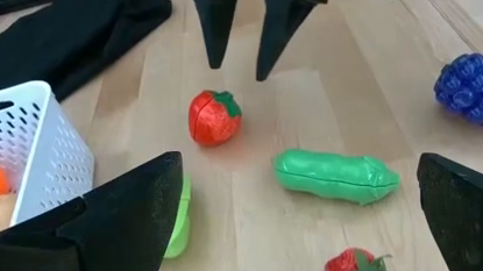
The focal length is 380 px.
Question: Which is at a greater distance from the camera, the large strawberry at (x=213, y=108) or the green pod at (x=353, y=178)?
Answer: the large strawberry

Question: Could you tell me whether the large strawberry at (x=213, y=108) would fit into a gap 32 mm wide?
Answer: no

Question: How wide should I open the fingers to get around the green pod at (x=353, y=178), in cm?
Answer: around 2.9 cm

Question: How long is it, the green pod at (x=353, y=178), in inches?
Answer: around 3.3 in

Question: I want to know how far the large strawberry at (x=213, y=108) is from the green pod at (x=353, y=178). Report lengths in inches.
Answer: around 4.9 in

